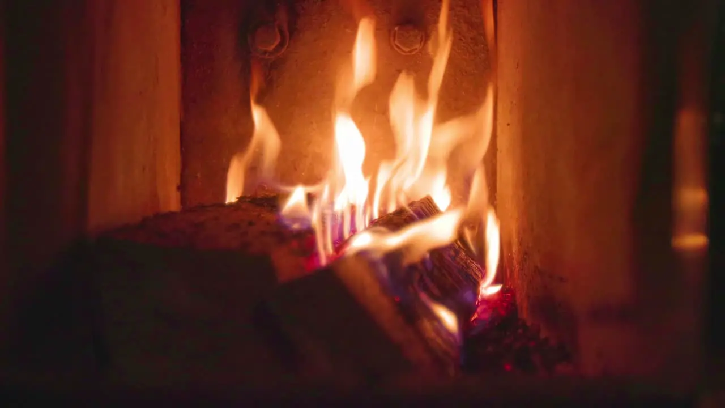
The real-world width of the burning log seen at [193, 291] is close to one hundred eighteen millimetres.
